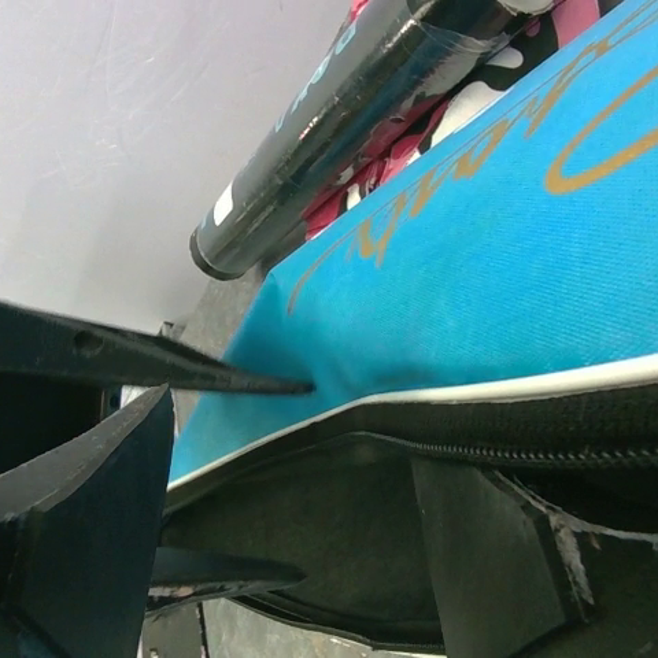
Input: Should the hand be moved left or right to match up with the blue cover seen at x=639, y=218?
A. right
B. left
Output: A.
